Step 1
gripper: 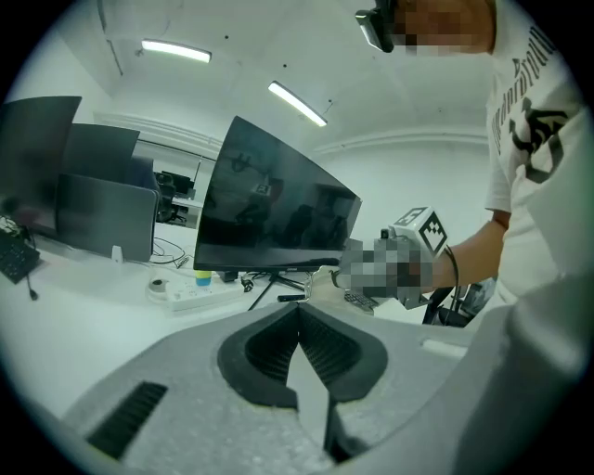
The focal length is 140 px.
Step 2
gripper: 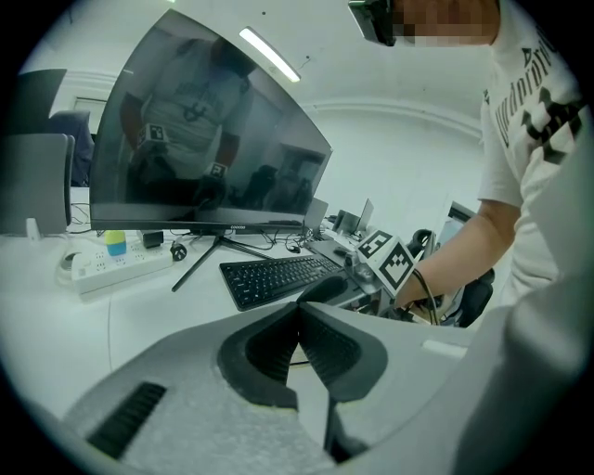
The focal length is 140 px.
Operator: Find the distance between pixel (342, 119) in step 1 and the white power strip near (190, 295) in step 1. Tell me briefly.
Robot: About 362.2 cm apart.
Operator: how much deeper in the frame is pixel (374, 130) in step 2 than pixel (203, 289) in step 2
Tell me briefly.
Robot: Around 167.7 cm deeper.
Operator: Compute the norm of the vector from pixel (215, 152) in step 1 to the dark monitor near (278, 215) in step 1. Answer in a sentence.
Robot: It's about 328.2 cm.
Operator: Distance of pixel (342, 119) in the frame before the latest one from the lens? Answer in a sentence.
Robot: The depth is 244.7 cm.
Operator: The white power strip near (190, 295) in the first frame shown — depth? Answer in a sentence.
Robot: It's about 29.3 cm away.
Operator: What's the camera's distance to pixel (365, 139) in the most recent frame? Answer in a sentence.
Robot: The camera is 204.0 cm from pixel (365, 139) in the most recent frame.
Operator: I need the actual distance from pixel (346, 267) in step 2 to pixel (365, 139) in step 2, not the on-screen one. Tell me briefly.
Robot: Estimated: 272.5 cm.
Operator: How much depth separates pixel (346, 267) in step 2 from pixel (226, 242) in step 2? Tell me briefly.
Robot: Something like 17.5 cm.
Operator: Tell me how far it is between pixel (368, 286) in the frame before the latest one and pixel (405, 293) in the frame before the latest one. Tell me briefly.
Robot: 7.1 cm
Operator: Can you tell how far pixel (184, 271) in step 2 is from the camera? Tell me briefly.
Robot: Looks like 26.5 cm.
